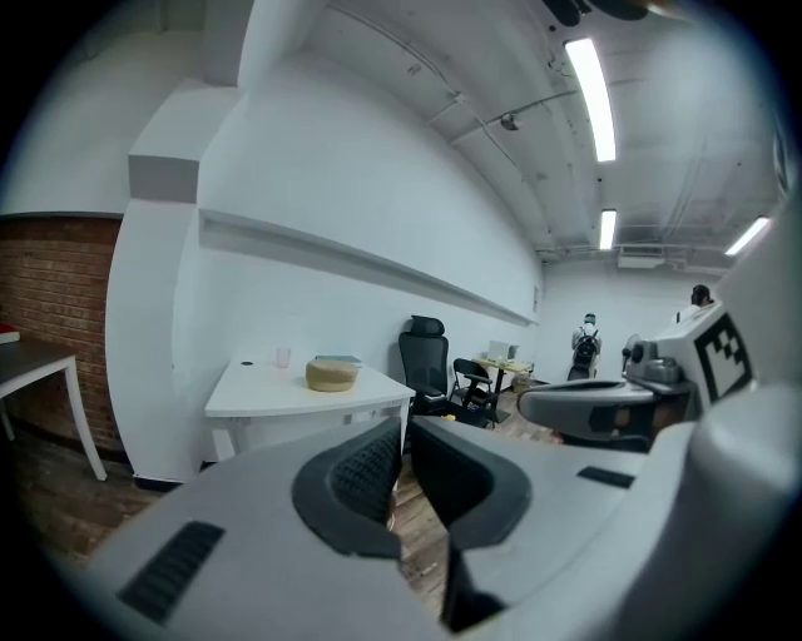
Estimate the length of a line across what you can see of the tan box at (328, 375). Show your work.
Physical span ≈ 20.0 cm
Edges: (307, 375), (356, 375)
Span in pixels = 356 − 307 = 49 px
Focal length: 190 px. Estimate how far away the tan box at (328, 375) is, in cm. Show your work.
Depth = focal length × physical span / span in pixels = 190 × 20.0 / 49 = 77.6 cm
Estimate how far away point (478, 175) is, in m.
1.997
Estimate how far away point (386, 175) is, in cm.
117.9
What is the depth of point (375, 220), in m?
1.161
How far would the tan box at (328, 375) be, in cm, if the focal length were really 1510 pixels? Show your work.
Depth = focal length × physical span / span in pixels = 1510 × 20.0 / 49 = 616.3 cm
